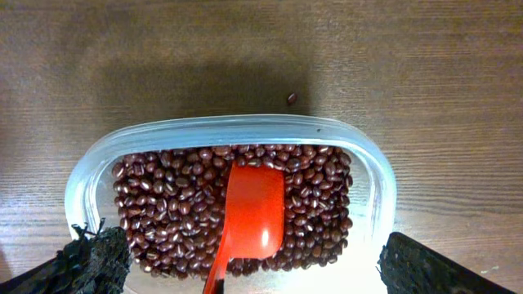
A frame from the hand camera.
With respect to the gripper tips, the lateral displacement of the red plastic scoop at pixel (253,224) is 0.3 cm left.
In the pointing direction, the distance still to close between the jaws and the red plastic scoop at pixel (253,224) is 3.6 cm.
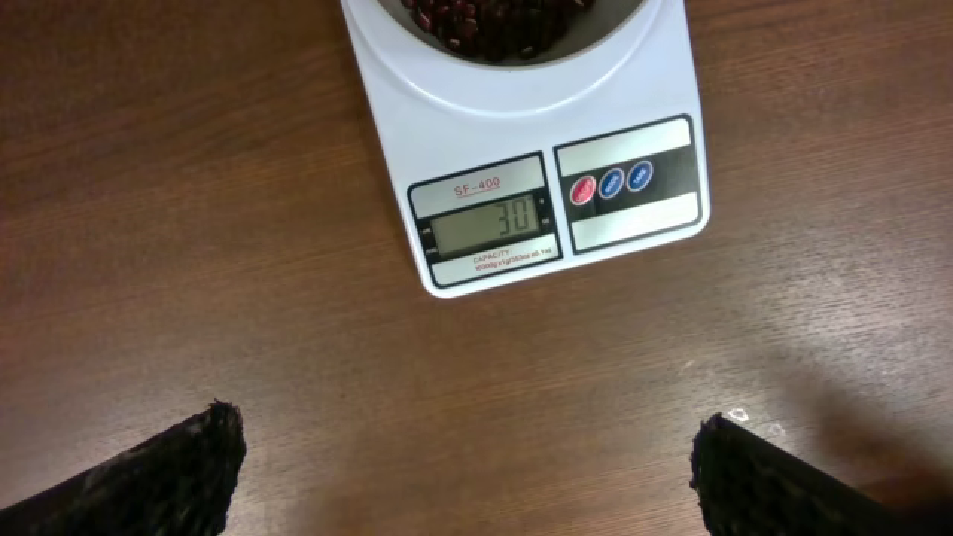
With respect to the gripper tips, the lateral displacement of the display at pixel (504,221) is 1.4 cm right.
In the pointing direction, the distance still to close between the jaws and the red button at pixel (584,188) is 16.2 cm.
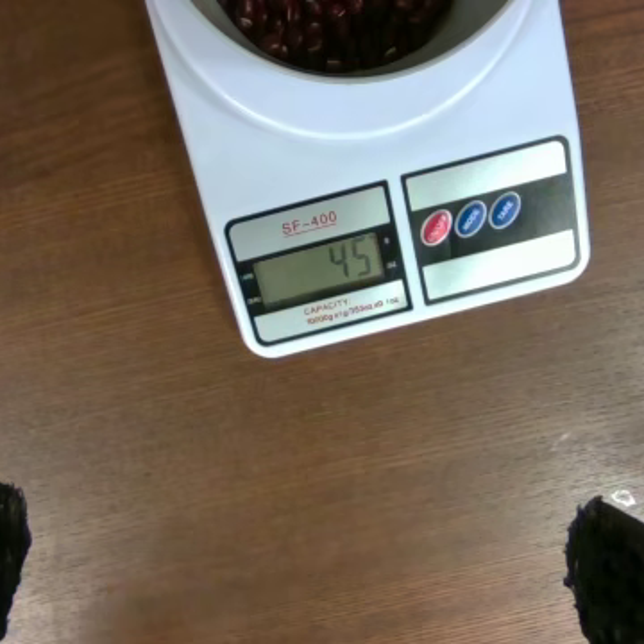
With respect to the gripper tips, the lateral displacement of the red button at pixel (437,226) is 5.3 cm right.
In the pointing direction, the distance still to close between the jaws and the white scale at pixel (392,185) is 16.3 cm.
